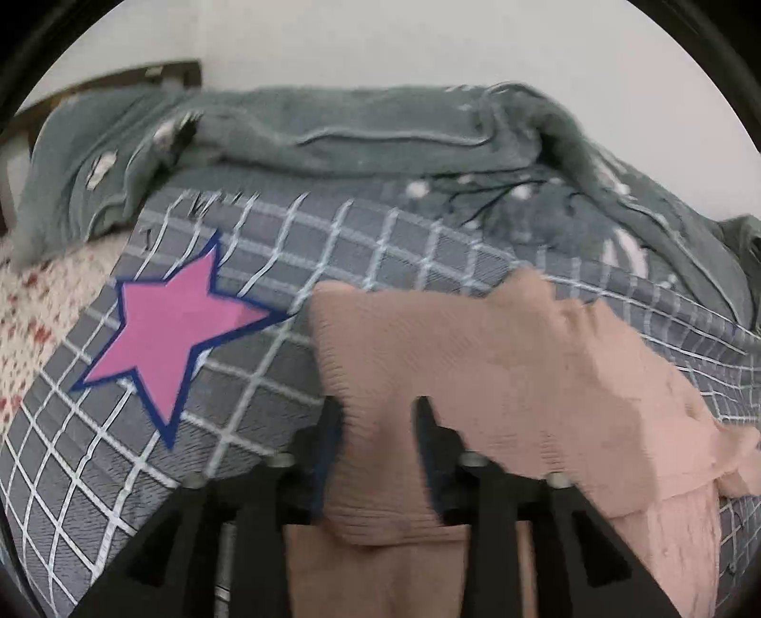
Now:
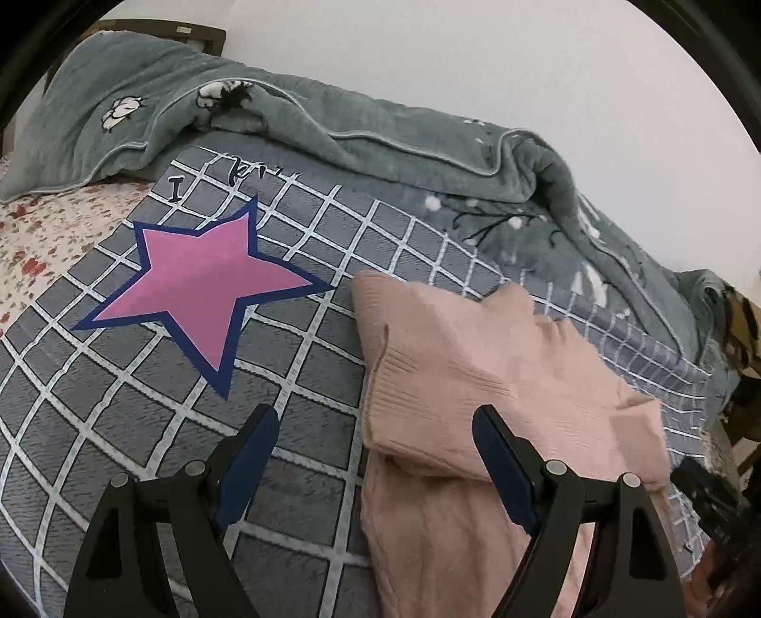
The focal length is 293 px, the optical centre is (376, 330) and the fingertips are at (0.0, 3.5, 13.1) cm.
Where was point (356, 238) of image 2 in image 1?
[327, 251]
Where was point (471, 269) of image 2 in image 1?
[472, 259]
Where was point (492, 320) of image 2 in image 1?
[498, 318]
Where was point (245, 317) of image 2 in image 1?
[197, 365]
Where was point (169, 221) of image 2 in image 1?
[143, 273]
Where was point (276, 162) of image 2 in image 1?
[240, 186]
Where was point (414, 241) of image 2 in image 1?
[397, 238]
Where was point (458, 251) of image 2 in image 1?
[451, 241]
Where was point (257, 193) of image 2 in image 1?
[219, 225]
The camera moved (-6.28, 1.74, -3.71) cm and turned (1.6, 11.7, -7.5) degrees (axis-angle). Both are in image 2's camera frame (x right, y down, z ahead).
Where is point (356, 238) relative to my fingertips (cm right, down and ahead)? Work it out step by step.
Same point in image 1: (327, 251)
Lens distortion: small
Without the rotation = (327, 251) rotated by (-1.6, -11.7, 7.5) degrees = (274, 246)
Shift in x = 274 - 356 = -82 px
Pixels from centre = 274 - 376 = -102 px
Depth = (focal length · move right - pixels from centre · move ahead) / shift = (293 · (-6.28) - (-102) · (-3.71)) / (-82) = (-1840.04 - 378.42) / (-82) = -2218.46 / (-82) = 27.1 cm
Right of the camera ≈ -1.8 cm
Down from the camera ≈ -8.8 cm
Offset = (right, down, depth) - fingertips = (-1.8, -8.8, 27.1) - (0.0, 3.5, 13.1) = (-1.8, -12.3, 14.0) cm
Between the fingers? no
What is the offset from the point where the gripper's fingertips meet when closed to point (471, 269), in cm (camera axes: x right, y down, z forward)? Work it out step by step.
Same point in image 1: (472, 259)
Lens distortion: small
Without the rotation = (472, 259) rotated by (-1.6, -11.7, 7.5) degrees = (416, 279)
Shift in x = 416 - 471 = -55 px
Pixels from centre = 416 - 376 = 40 px
Depth = (focal length · move right - pixels from centre · move ahead) / shift = (293 · (-6.28) - 40 · (-3.71)) / (-55) = (-1840.04 - (-148.4)) / (-55) = -1691.64 / (-55) = 30.8 cm
Right of the camera ≈ 10.5 cm
Down from the camera ≈ -6.8 cm
Offset = (right, down, depth) - fingertips = (10.5, -6.8, 30.8) - (0.0, 3.5, 13.1) = (10.5, -10.3, 17.7) cm
Between the fingers? no
